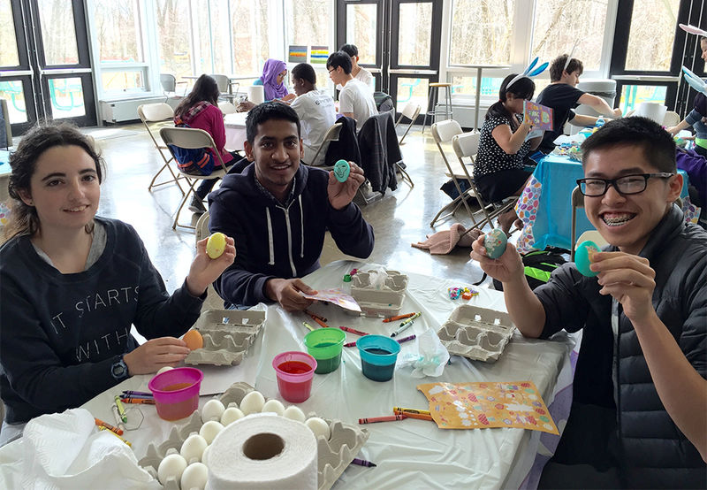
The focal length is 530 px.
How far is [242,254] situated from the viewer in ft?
6.15

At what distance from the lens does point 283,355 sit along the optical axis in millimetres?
1174

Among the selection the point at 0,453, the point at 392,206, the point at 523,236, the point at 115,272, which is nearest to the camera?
the point at 0,453

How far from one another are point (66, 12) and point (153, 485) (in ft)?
33.3

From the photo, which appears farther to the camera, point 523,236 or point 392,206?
point 392,206

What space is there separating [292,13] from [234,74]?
6.31ft

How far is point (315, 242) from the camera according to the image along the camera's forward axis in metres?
2.06

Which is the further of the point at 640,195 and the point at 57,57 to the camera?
the point at 57,57

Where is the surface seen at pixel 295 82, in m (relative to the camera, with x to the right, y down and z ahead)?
(-0.61, -1.70, 5.51)

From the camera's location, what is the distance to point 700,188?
3518mm

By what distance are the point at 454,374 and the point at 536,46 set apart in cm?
912

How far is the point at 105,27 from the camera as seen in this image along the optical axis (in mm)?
9641

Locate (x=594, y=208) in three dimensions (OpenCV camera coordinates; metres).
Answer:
(0.57, -0.09, 1.25)

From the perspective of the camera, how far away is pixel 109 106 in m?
9.71

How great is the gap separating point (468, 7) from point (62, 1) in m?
6.98

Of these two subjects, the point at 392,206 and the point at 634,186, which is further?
the point at 392,206

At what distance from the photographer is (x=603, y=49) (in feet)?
28.0

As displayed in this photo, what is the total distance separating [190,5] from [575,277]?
11.1m

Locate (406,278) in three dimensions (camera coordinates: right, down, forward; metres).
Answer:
(0.17, 0.11, 1.69)

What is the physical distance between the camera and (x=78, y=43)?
9.17 meters

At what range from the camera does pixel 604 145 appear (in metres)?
1.25

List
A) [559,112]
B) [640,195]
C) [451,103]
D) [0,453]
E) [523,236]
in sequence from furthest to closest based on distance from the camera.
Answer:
1. [451,103]
2. [559,112]
3. [523,236]
4. [640,195]
5. [0,453]

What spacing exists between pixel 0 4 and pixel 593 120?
8422 mm
